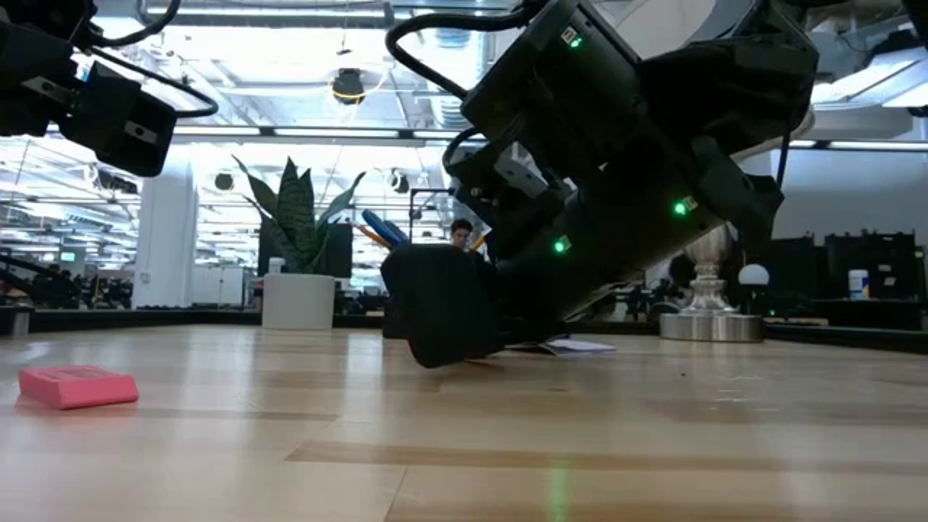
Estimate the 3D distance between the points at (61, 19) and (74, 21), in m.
0.008
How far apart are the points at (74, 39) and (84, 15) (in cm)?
2.1
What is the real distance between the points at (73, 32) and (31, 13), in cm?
2.4
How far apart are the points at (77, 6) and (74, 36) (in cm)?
2.1
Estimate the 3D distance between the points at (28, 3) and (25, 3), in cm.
0.2
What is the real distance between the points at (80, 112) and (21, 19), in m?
0.072
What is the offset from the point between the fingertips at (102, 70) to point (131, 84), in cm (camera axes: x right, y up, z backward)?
0.6, -0.3, -1.5
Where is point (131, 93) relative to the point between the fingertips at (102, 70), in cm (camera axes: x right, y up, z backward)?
0.6, -0.8, -1.5
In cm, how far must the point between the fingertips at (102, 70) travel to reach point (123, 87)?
1.8
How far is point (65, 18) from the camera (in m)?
0.329
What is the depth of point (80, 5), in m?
0.332
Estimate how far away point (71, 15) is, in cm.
33.1
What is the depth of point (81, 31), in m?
0.344
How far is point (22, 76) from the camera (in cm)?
25.9
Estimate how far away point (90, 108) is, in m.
0.306
